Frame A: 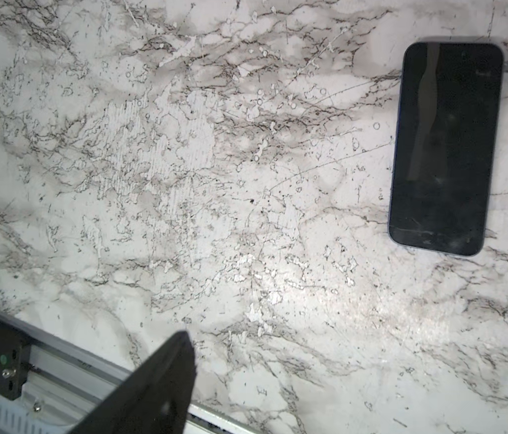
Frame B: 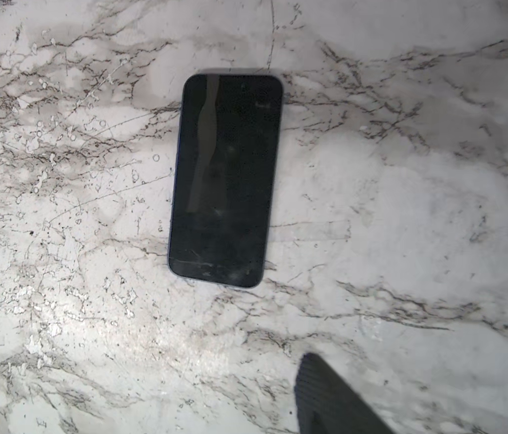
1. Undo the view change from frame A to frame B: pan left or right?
left
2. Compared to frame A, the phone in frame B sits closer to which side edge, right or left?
left
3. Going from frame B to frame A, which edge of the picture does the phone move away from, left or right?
left
